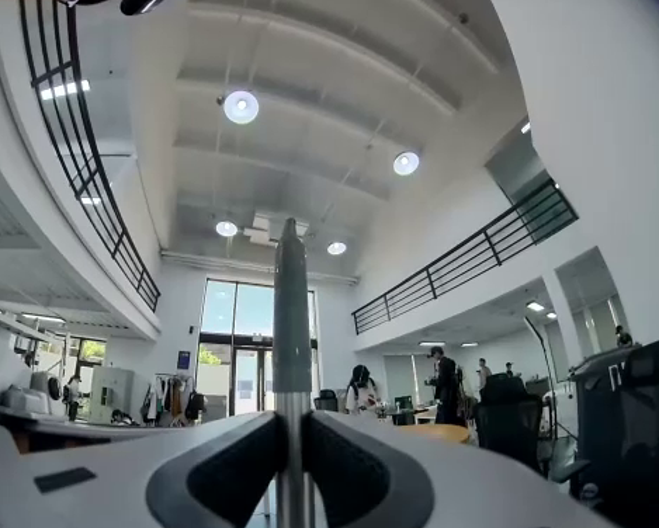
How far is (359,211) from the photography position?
22.986 feet

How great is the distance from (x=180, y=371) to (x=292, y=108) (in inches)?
270.49

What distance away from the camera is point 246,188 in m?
5.622

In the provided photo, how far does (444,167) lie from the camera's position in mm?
5149

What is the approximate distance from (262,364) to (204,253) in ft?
12.951

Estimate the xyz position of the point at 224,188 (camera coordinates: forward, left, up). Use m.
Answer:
(5.427, 2.846, 2.202)

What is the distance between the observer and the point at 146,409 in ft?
9.887

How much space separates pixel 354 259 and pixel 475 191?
4.667 m

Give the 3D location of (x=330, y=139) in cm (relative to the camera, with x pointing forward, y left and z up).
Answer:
(511.6, -10.8, 311.0)

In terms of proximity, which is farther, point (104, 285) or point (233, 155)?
point (233, 155)

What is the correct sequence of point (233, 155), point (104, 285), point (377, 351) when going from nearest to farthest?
point (104, 285) → point (233, 155) → point (377, 351)

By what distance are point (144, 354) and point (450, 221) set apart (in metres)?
8.327

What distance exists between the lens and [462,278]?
172.26 inches

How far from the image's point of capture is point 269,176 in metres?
5.518

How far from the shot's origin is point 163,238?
491.1 cm

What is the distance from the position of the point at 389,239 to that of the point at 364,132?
309.4cm

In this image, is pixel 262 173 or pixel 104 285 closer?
pixel 104 285

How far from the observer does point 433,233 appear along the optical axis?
5300 mm

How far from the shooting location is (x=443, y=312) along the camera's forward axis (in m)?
4.376

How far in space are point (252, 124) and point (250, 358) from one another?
6.173 m

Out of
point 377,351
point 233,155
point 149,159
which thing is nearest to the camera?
point 149,159

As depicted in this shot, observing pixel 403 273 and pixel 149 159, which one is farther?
pixel 403 273

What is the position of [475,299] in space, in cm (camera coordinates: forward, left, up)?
(378.6, -285.6, -58.8)
